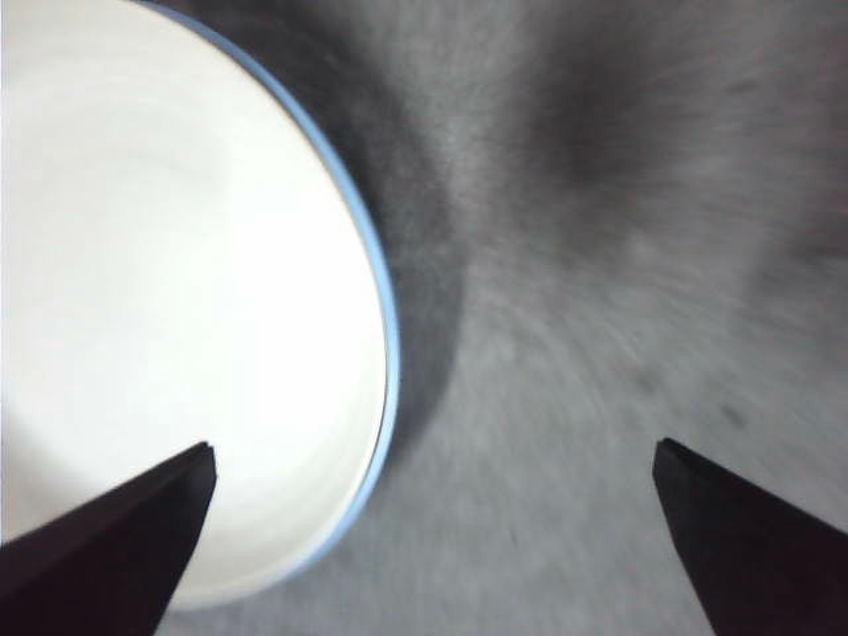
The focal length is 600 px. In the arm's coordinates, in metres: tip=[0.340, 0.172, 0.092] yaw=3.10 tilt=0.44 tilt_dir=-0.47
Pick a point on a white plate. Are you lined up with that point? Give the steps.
White plate: pixel (195, 278)
Going straight down, the gripper lands at: (520, 378)
Gap right in the picture: about -0.107 m
Gap up in the picture: about 0.026 m
Picture right, in the arm's axes = (cos(yaw), sin(yaw)) = (cos(3.10), sin(3.10)) = (-0.999, 0.042)
Picture up, in the arm's axes = (-sin(yaw), cos(yaw)) = (-0.042, -0.999)
Move = gap right * picture right + gap up * picture up = -0.107 * (-0.999, 0.042) + 0.026 * (-0.042, -0.999) = (0.106, -0.030) m
Goal = tip + move = (0.340, 0.172) + (0.106, -0.030) = (0.446, 0.142) m
Length of the move = sqrt(0.106^2 + (-0.030)^2) = 0.110 m
Lined up (within 0.02 m)? 0.110 >= 0.02, so no
